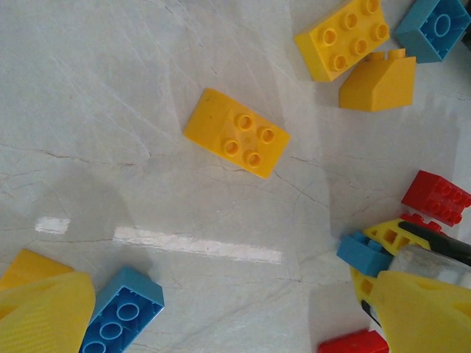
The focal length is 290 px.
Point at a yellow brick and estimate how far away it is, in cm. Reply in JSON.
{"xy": [223, 125], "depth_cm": 16.2}
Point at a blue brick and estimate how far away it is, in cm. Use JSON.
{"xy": [129, 301], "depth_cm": 17.2}
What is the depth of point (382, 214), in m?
0.246
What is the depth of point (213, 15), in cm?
16.1
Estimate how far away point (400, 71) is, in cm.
17.1
